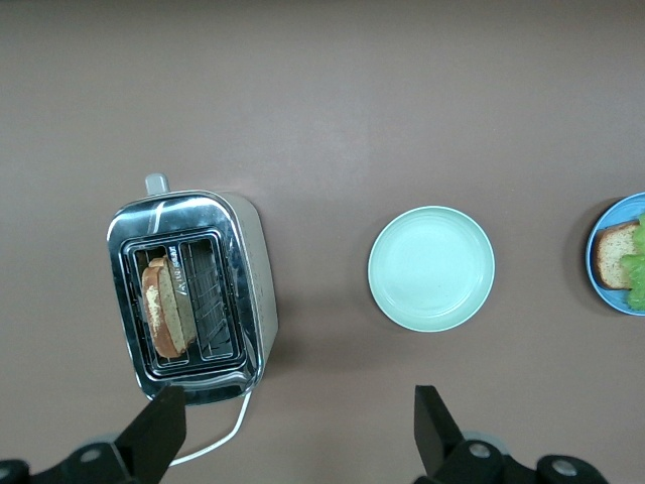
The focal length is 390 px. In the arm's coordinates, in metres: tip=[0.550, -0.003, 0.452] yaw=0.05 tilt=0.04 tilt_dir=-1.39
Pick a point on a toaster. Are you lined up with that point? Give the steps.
Toaster: pixel (209, 236)
Spot straight below the gripper: (318, 248)
Error right in the picture ≈ -0.118 m
Error up in the picture ≈ 0.041 m
Picture right, in the arm's axes = (cos(yaw), sin(yaw)) = (cos(0.05), sin(0.05)) = (0.999, 0.050)
Picture up, in the arm's axes = (-sin(yaw), cos(yaw)) = (-0.050, 0.999)
Move = error right × picture right + error up × picture up = -0.118 × (0.999, 0.050) + 0.041 × (-0.050, 0.999) = (-0.120, 0.035) m
Target = tip + move = (0.550, -0.003) + (-0.120, 0.035) = (0.430, 0.032) m
Distance to move = √((-0.120)² + 0.035²) = 0.125 m
Lined up (within 0.02 m)? 0.125 ≥ 0.02, so no
